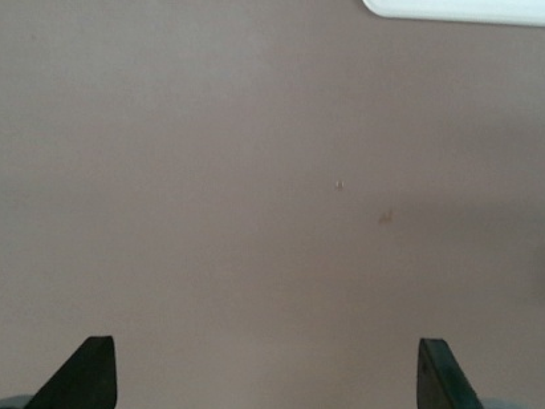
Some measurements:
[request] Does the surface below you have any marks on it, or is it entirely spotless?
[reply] It is mostly plain, but it has a couple of small brownish specks or marks.
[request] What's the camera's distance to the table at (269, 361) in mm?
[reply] 674 millimeters
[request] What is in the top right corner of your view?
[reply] It's the edge of a smooth white object with a rounded corner, but too little of it shows to say what it is.
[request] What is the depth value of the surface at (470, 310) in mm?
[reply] 624 millimeters
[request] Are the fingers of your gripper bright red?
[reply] No, your gripper's fingers are dark, close to black.
